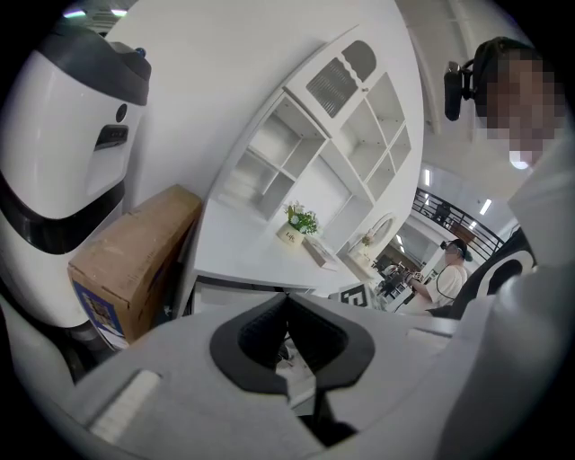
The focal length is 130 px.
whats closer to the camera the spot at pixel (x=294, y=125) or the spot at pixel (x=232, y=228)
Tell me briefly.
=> Should be the spot at pixel (x=232, y=228).
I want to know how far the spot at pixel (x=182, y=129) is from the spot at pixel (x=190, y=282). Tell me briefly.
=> I'd say 70.7 cm.
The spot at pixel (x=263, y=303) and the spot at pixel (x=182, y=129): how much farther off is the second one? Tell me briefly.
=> The spot at pixel (x=182, y=129) is 38.5 cm farther back.
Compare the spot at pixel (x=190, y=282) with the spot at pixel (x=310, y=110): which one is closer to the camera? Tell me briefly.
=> The spot at pixel (x=190, y=282) is nearer.
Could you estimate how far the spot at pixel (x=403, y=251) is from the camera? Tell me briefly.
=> Depth: 367.0 cm.
